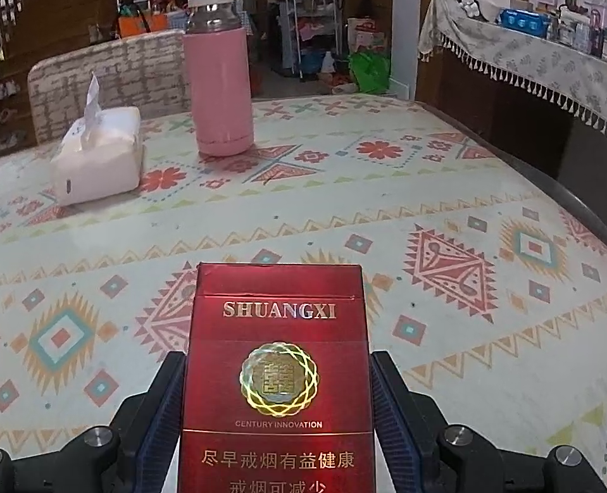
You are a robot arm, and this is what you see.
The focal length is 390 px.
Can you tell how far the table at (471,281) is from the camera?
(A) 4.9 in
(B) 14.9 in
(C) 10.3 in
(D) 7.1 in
C
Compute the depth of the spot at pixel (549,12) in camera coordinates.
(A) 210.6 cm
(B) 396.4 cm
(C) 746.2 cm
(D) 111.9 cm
D
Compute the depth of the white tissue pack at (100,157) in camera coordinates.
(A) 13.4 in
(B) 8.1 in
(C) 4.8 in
A
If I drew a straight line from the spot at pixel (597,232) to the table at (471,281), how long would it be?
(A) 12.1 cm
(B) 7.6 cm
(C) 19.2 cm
C
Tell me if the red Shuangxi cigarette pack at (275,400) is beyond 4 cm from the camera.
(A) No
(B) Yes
B
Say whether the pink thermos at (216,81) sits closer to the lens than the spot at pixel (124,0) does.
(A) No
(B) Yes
B
